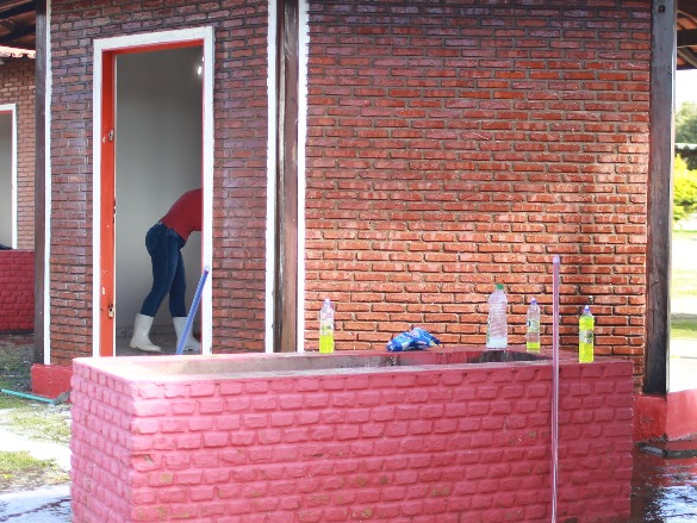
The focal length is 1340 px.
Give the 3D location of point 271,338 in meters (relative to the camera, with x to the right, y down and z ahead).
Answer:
(-0.55, 0.55, 9.47)

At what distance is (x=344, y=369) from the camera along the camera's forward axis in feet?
20.7

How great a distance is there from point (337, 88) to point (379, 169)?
2.11 ft

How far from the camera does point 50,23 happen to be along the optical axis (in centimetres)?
1104

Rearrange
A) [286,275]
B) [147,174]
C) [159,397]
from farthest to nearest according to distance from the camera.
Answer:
[147,174], [286,275], [159,397]

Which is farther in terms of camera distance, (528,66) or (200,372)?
(528,66)

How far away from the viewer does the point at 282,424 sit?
594cm

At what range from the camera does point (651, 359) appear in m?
9.76

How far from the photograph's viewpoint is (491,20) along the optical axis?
31.1 ft

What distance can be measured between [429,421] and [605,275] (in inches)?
149

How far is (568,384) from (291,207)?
3314 millimetres

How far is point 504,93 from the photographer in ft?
31.2

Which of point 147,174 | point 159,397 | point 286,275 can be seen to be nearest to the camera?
point 159,397

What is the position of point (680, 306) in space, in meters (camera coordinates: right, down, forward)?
(5.23, 0.71, 20.93)

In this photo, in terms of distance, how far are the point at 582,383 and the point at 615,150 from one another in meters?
3.37

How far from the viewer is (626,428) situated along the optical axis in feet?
22.5

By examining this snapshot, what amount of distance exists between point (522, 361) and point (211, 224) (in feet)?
12.2

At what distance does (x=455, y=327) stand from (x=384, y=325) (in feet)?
1.68

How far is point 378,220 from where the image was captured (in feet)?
31.2

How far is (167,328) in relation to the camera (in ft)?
46.0

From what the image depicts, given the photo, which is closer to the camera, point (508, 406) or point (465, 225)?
point (508, 406)

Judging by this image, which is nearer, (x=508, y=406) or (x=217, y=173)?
(x=508, y=406)

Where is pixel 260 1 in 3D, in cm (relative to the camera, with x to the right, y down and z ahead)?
(-63, -185, 958)
